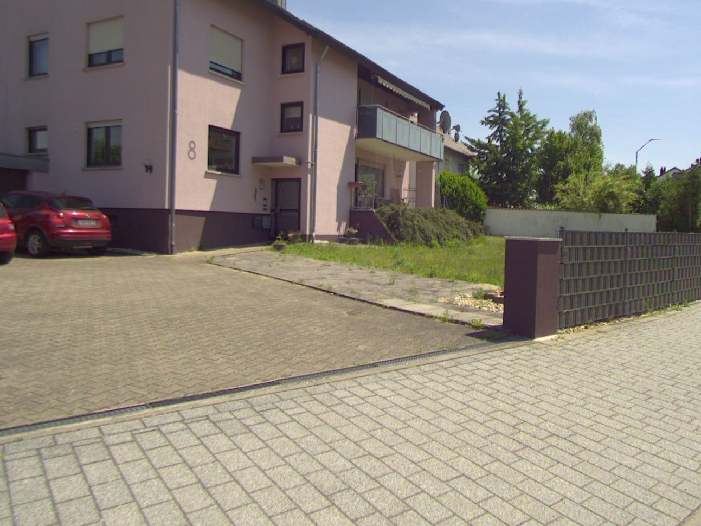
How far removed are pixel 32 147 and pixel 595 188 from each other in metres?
26.2

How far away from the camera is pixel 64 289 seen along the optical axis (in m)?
8.74

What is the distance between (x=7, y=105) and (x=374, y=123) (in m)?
12.3

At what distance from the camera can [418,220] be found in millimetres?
19848

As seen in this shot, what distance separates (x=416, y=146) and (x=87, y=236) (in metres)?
13.6

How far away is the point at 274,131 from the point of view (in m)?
18.3

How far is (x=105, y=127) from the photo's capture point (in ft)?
59.2

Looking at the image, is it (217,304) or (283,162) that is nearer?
(217,304)

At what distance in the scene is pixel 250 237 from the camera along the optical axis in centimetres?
1786

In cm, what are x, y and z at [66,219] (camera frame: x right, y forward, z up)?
(-667, 1313, 100)

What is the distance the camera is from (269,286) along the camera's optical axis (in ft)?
32.1

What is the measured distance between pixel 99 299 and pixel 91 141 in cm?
1040

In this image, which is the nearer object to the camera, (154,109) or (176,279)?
(176,279)

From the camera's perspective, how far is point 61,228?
42.9 feet

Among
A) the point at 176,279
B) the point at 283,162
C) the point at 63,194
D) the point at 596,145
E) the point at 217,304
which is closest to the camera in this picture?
the point at 217,304

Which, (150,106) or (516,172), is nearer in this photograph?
(150,106)

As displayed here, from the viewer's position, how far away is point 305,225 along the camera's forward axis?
701 inches

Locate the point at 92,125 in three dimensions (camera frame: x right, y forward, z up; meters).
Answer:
(-7.66, 16.40, 3.96)

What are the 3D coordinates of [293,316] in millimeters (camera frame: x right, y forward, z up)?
(-737, 7192, -682)

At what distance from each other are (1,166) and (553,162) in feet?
107

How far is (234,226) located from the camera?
56.4ft

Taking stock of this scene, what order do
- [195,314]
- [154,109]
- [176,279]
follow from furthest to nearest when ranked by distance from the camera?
[154,109]
[176,279]
[195,314]

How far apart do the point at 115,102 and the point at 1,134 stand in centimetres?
579
